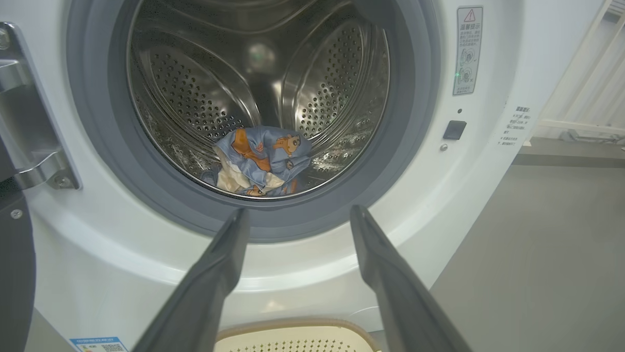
Operator: does the surface at (91, 343) exceed 20 cm in distance from the camera
Robot: Yes
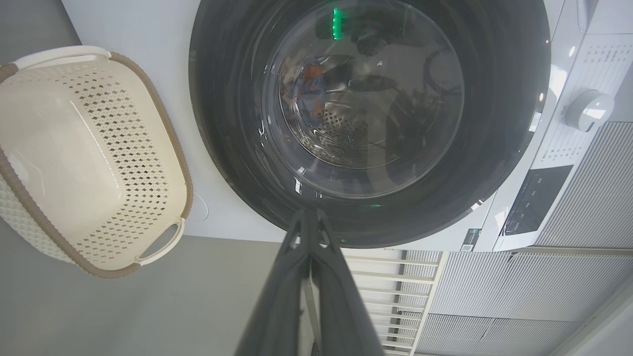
Operator: does the surface at (405, 87) exceed 80 cm in distance from the camera
Robot: No
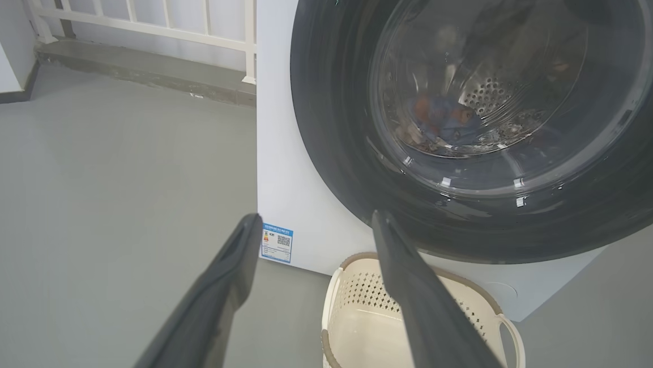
Operator: does the surface at (44, 210) exceed 96 cm in distance from the camera
Robot: No
